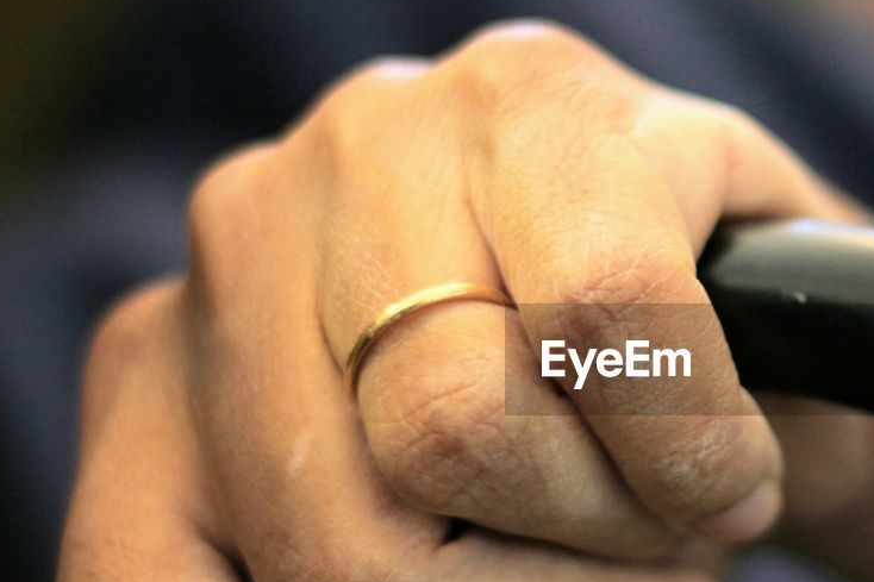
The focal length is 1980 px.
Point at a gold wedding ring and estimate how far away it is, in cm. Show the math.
Pixel: (407, 313)
Endpoints: (343, 363), (498, 289)
Size in pixels = sqrt((498 - 343)^2 + (363 - 289)^2) = 172 px
True size ≈ 1.9 cm
Distance = focal length * true size / size in pixels = 1980 * 1.9 / 172 = 21.9 cm
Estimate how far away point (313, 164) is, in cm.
24.7
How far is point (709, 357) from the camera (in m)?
0.216
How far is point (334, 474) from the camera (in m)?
0.224
